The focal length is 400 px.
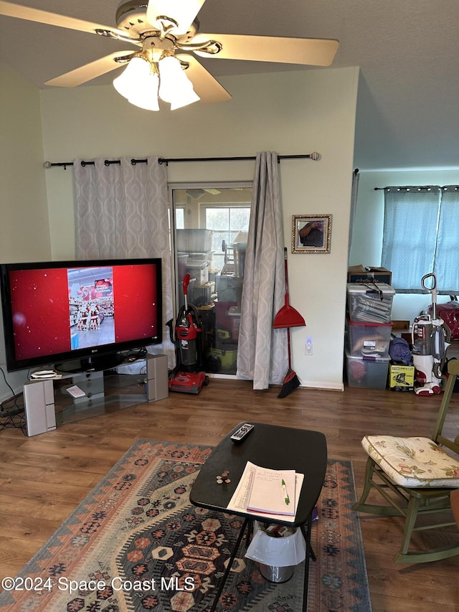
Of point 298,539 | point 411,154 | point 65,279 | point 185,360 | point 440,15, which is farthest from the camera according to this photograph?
point 411,154

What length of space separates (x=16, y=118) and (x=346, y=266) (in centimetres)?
311

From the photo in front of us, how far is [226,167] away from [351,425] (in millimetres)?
2381

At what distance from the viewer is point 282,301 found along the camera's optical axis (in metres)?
3.53

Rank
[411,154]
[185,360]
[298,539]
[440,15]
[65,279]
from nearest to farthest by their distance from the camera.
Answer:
[298,539] → [440,15] → [65,279] → [185,360] → [411,154]

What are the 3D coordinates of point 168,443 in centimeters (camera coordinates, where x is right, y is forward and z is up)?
(-41, 266, -92)

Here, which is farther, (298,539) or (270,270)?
(270,270)

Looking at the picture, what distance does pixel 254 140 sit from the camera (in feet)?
11.3

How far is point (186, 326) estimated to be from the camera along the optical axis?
3590 mm

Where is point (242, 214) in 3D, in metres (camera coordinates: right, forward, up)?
(0.12, 3.70, 0.85)

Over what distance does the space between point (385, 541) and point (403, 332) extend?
15.3 ft

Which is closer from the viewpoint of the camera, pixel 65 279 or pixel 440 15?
pixel 440 15

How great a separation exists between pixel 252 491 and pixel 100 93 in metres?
3.58

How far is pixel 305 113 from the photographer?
3332mm

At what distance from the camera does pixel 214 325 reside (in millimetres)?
3949

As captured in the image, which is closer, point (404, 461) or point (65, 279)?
point (404, 461)

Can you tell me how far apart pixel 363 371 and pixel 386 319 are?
52 centimetres

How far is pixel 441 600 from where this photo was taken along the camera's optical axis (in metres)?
1.54

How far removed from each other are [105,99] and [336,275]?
8.55ft

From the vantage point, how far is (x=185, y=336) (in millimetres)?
3598

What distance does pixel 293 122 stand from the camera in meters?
3.36

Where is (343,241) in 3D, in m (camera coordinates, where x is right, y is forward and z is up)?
(0.98, 3.42, 0.56)

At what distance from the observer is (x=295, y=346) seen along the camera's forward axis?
11.9 ft
